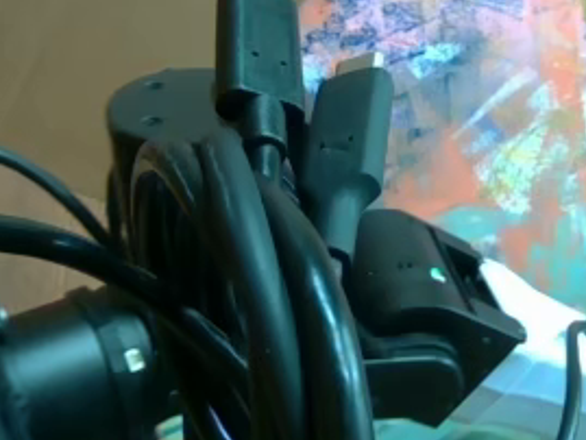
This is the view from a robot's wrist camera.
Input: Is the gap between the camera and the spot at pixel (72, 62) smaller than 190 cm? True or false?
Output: true
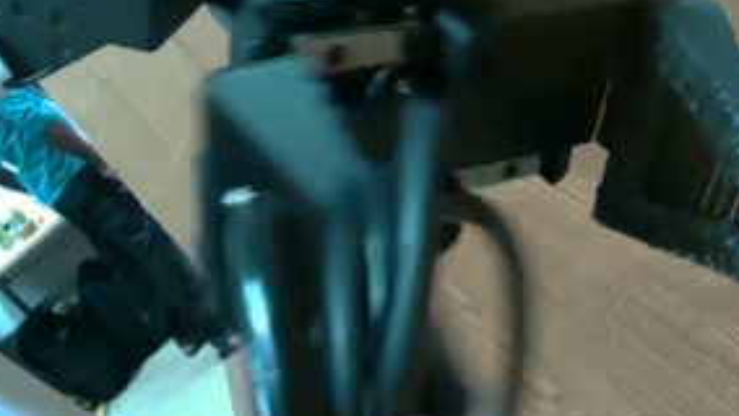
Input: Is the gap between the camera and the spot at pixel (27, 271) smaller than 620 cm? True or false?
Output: true
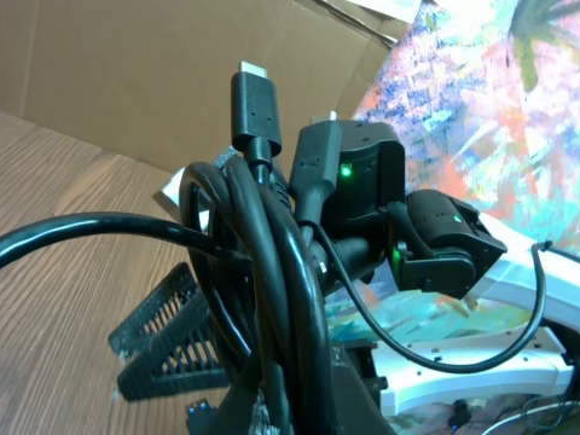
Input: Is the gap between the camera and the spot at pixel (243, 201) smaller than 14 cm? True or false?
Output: true
